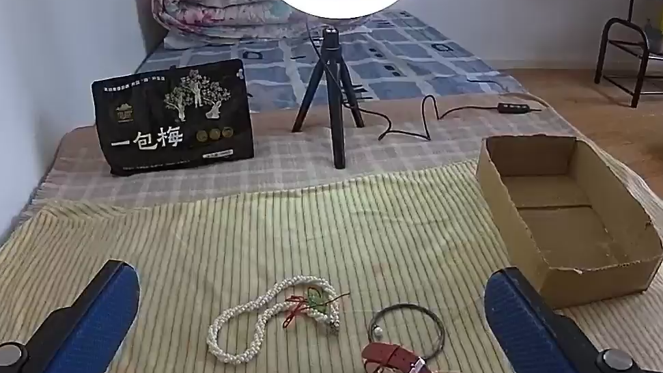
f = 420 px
Suppose the lens faces south horizontally: is the black snack bag at pixel 167,119 more to the east or west of the image centre?
=> east
If the photo were rotated 180 degrees, which side would the black snack bag at pixel 167,119 end up on, right or left?
=> right
